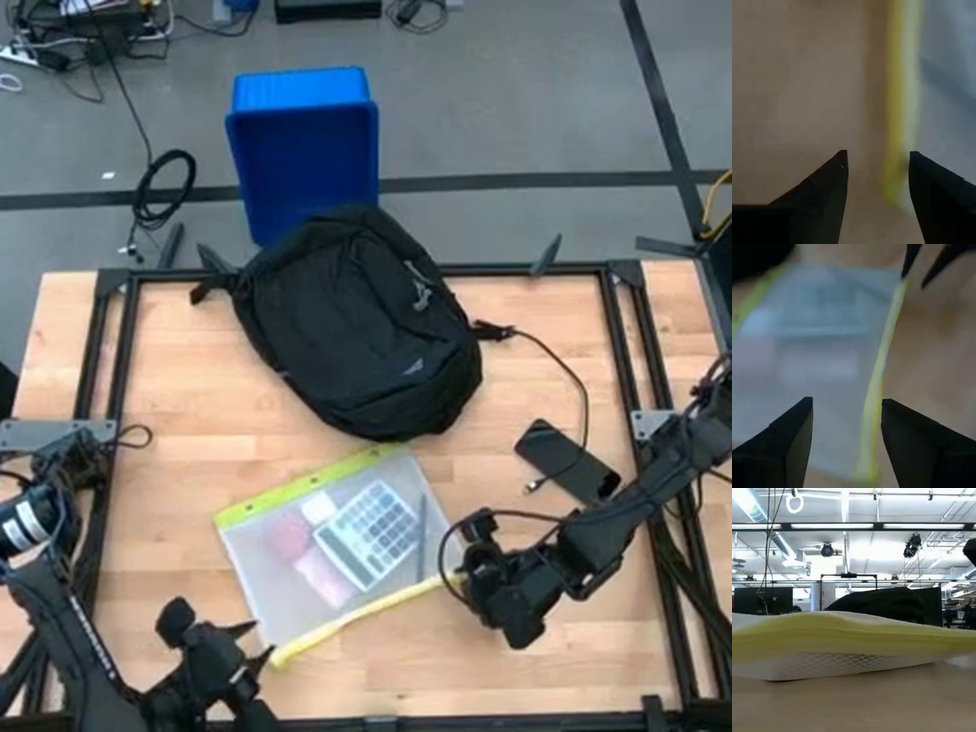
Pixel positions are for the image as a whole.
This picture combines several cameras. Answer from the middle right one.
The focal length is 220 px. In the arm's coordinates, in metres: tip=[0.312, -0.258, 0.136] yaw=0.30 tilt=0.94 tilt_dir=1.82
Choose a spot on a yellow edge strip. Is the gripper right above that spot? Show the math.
Yellow edge strip: at (878, 380)
Spot straight below the gripper: (823, 461)
Error right in the image ≈ 0.070 m
Error up in the image ≈ 0.098 m
Image right, in the arm's axes = (cos(yaw), sin(yaw)) = (cos(0.30), sin(0.30)) = (0.955, 0.296)
Image up, in the arm's axes = (-sin(yaw), cos(yaw)) = (-0.296, 0.955)
Move = error right × image right + error up × image up = 0.070 × (0.955, 0.296) + 0.098 × (-0.296, 0.955) = (0.038, 0.114) m
Target = tip + move = (0.312, -0.258) + (0.038, 0.114) = (0.350, -0.144) m
Length of the move = √(0.038² + 0.114²) = 0.120 m
Lined up (within 0.02 m)? 0.120 ≥ 0.02, so no
